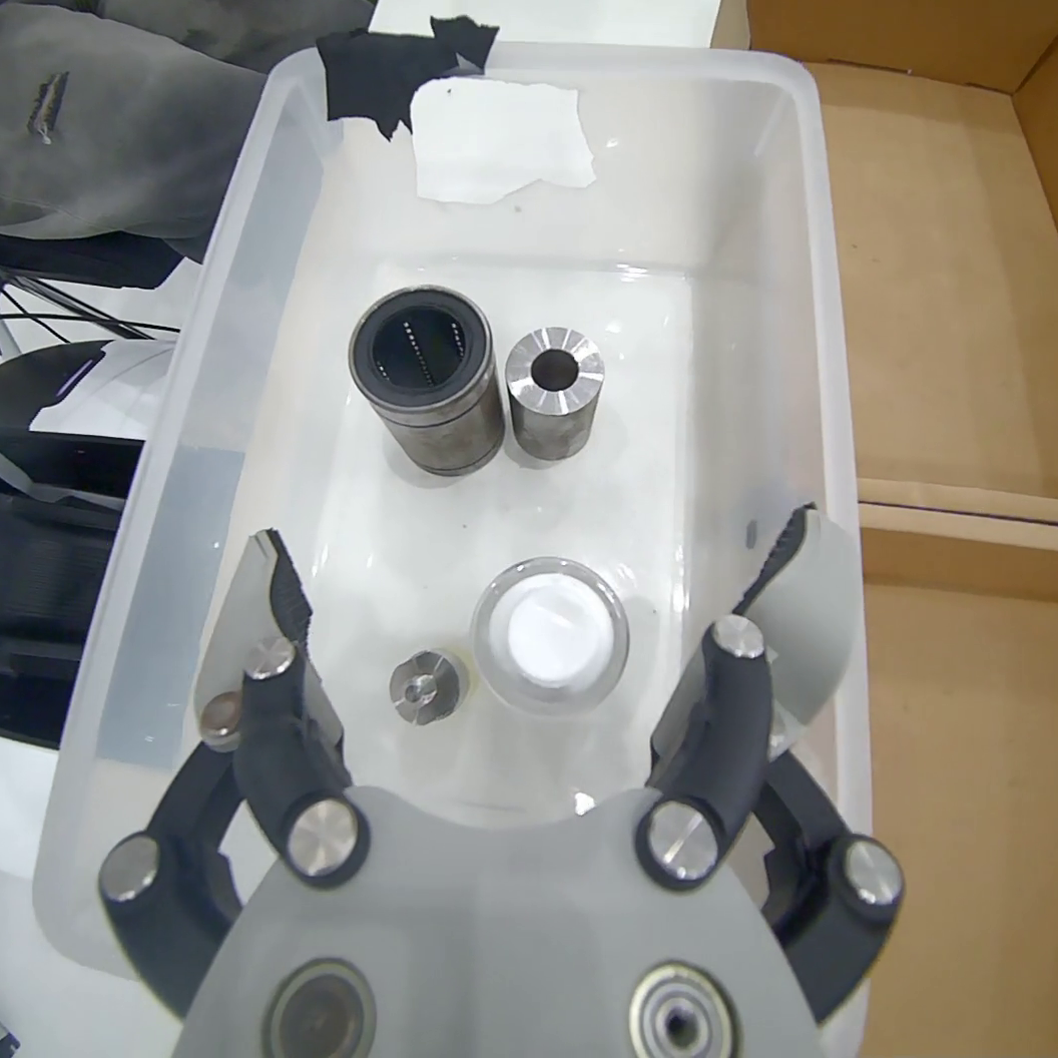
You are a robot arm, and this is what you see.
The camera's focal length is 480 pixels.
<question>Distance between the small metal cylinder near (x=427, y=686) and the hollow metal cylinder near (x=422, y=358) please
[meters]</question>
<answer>0.129</answer>
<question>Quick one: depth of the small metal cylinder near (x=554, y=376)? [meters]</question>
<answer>0.193</answer>
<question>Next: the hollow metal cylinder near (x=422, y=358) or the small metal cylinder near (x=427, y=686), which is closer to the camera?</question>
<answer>small metal cylinder</answer>
